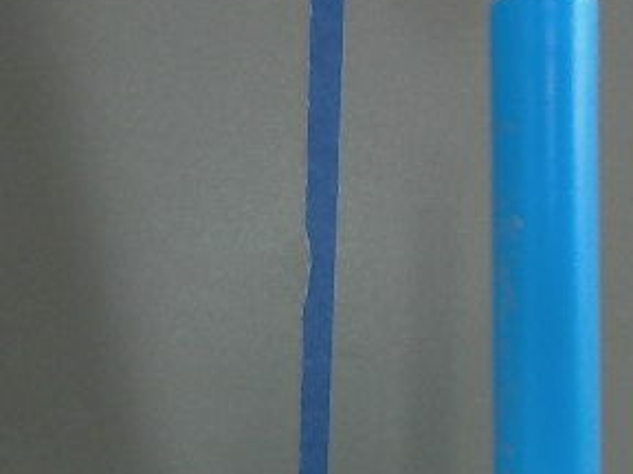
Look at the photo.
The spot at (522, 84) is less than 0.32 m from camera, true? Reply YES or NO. YES
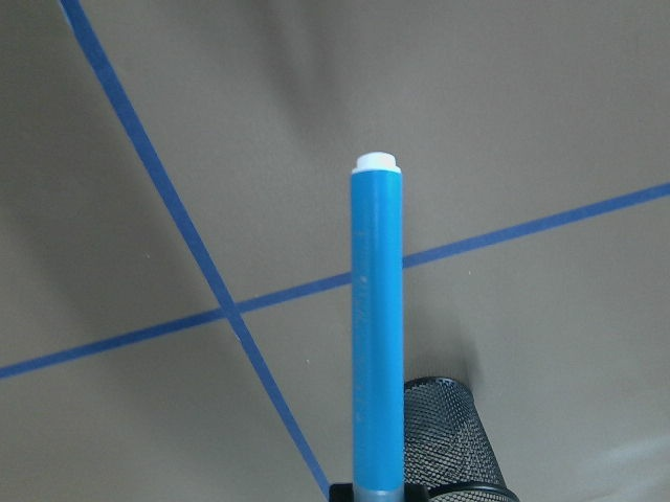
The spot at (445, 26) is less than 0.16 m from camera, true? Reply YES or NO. NO
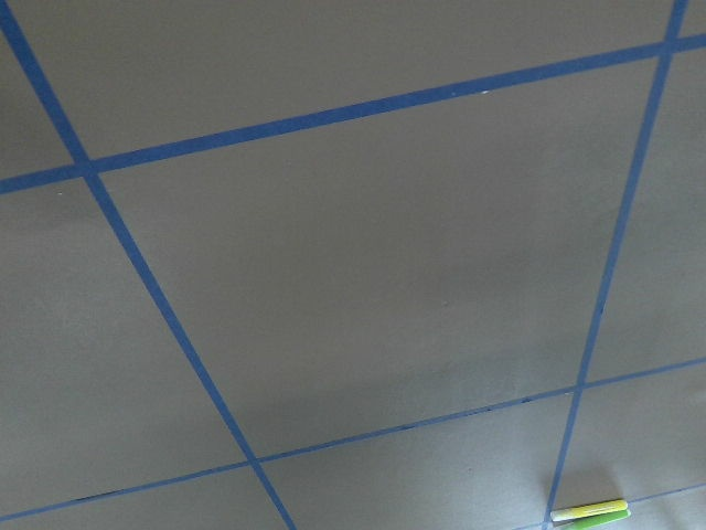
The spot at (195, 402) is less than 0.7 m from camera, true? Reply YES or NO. YES
